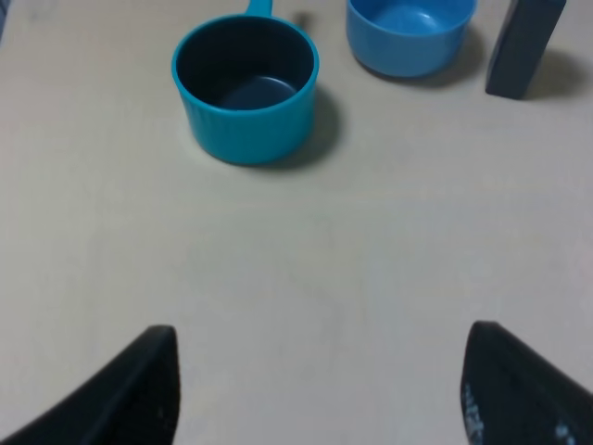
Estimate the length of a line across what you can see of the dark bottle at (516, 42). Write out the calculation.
Actual size ~ 3.7 cm
Opposite edges: (498, 34), (542, 54)
Apparent size = sqrt((542 - 498)**2 + (54 - 34)**2) = 48 px
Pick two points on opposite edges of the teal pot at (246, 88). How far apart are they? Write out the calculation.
Actual size ~ 11.9 cm
Opposite edges: (219, 19), (285, 155)
Apparent size = sqrt((285 - 219)**2 + (155 - 19)**2) = 151 px
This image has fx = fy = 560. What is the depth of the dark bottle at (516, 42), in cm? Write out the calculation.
Depth = focal length * actual size / apparent size = 560 * 3.7 / 48 = 43.2 cm
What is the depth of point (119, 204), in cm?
42.9
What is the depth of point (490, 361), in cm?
10.8
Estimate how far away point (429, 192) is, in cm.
43.4
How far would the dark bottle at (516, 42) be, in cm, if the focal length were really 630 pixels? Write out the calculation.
Depth = focal length * actual size / apparent size = 630 * 3.7 / 48 = 48.6 cm
